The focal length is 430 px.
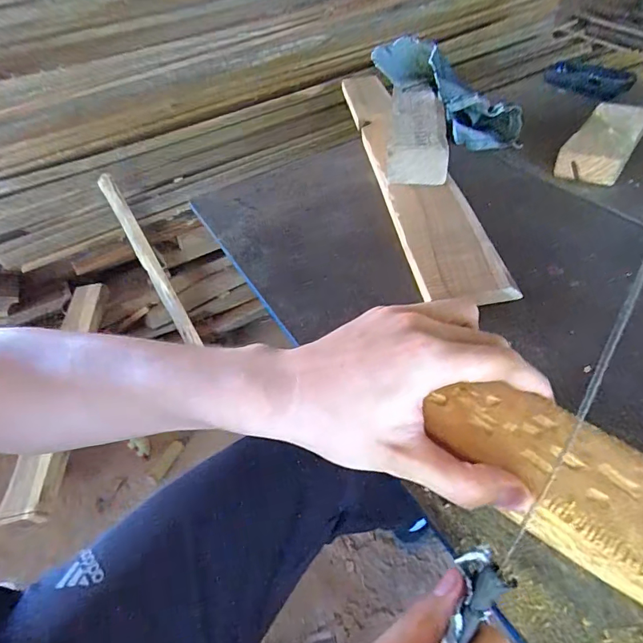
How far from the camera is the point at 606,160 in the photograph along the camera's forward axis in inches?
16.29

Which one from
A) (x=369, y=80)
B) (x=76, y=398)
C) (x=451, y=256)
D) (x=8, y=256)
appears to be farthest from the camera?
(x=8, y=256)

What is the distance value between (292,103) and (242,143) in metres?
0.192

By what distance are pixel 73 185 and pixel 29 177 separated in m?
0.111

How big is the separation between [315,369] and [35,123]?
4.597 ft

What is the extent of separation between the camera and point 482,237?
0.363 m

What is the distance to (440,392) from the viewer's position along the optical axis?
0.758 feet

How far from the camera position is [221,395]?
23.3cm

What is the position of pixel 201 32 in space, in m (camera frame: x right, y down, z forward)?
(-0.356, -0.860, 1.268)

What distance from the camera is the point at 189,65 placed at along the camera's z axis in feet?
4.190

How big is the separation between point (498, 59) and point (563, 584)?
175.9cm

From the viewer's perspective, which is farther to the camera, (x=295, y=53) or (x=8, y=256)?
(x=295, y=53)

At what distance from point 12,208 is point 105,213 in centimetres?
26.9

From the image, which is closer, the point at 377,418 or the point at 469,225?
the point at 377,418

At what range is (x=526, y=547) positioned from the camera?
0.213m

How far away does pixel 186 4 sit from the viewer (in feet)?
3.909

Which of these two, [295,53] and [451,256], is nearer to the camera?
[451,256]

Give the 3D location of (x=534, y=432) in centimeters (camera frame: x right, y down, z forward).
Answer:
(10.4, 5.5, 20.9)

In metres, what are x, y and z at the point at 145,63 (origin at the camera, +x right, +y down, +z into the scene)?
(-0.507, -0.742, 1.225)

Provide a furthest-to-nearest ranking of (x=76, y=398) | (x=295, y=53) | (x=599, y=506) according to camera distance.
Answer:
(x=295, y=53) > (x=76, y=398) > (x=599, y=506)

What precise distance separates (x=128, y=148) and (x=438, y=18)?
1.064 meters

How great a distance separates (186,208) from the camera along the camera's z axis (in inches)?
48.43

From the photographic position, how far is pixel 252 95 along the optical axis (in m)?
1.366
